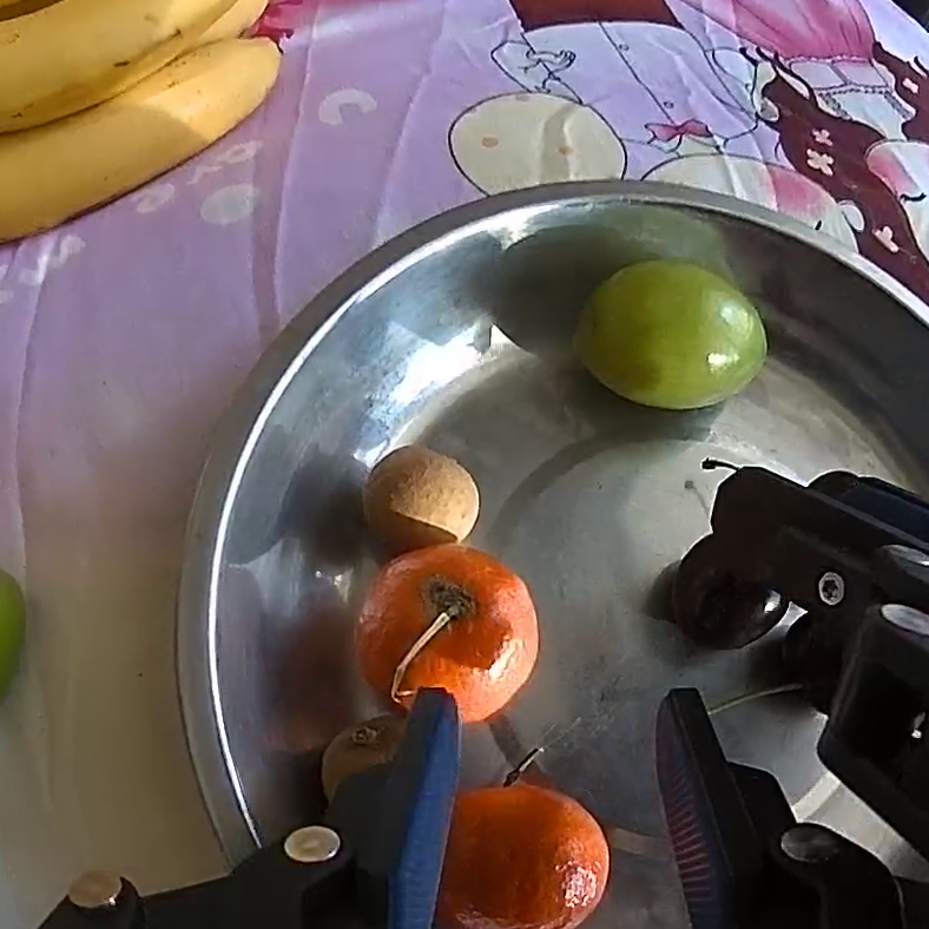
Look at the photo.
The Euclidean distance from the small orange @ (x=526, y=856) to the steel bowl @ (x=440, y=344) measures 12.1 cm.
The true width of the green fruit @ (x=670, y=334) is 4.6 cm.
